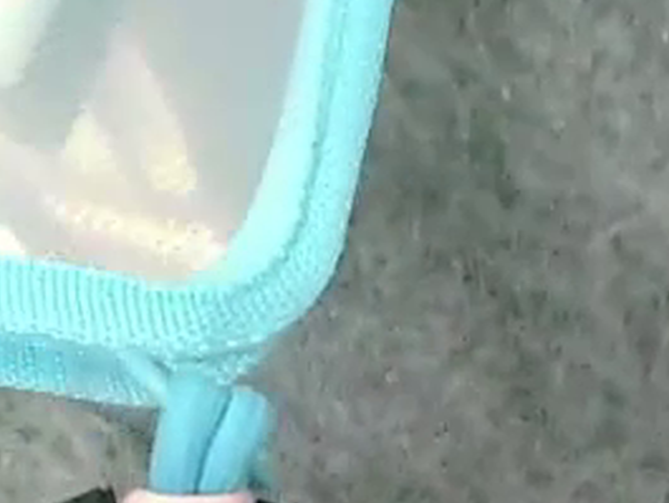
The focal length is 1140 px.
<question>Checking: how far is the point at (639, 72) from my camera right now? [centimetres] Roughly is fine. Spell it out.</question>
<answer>twenty-seven centimetres</answer>
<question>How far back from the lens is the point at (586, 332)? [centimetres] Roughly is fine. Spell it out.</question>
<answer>twenty-six centimetres</answer>
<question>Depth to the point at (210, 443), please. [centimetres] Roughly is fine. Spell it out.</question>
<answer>thirteen centimetres</answer>
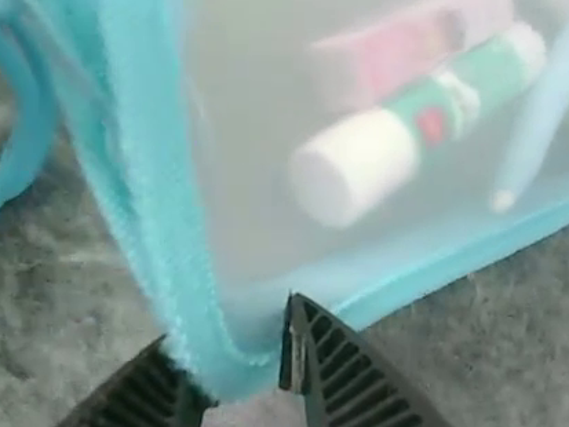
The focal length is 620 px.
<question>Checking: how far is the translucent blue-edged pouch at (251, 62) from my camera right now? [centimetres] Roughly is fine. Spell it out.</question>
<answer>sixteen centimetres</answer>
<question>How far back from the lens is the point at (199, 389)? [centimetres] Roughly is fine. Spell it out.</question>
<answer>eleven centimetres</answer>
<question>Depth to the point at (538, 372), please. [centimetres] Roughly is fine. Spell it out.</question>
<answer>twenty-one centimetres</answer>
